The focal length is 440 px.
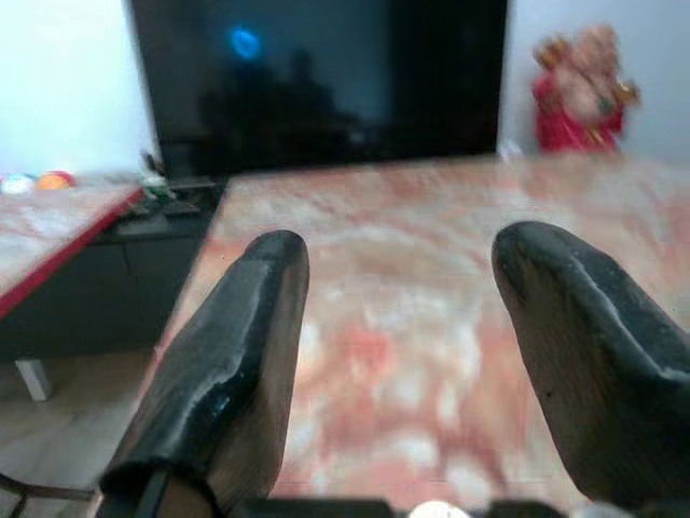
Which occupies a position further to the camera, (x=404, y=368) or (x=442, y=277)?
(x=442, y=277)

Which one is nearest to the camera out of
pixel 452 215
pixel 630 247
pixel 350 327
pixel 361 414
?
pixel 361 414

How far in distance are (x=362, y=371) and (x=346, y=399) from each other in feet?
0.095

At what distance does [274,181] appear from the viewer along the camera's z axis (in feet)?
2.803

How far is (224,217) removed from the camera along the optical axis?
0.665m

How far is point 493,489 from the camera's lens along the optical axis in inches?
7.99

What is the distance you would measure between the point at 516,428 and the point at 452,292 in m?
0.166

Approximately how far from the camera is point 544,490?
0.201 m

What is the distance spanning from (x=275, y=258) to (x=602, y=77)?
150.8cm

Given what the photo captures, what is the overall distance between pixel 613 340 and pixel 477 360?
247mm

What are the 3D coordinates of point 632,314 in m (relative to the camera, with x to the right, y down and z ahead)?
(0.041, 0.008, 0.062)

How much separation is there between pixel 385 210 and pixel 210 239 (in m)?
0.252

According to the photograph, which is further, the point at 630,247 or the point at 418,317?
the point at 630,247

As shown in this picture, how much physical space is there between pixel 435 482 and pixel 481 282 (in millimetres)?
235

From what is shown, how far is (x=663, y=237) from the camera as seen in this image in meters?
0.507

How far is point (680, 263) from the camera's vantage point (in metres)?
0.433

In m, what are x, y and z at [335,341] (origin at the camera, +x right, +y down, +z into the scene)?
(-0.007, 0.061, 0.325)

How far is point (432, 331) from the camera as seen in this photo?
0.330 meters

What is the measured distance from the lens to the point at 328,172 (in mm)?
908

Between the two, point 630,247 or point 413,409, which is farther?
point 630,247

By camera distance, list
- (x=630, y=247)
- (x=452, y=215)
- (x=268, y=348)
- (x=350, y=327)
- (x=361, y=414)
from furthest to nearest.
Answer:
(x=452, y=215), (x=630, y=247), (x=350, y=327), (x=361, y=414), (x=268, y=348)

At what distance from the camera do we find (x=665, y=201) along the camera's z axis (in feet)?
2.172

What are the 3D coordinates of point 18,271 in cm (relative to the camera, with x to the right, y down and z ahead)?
(-36.5, 1.1, 48.1)
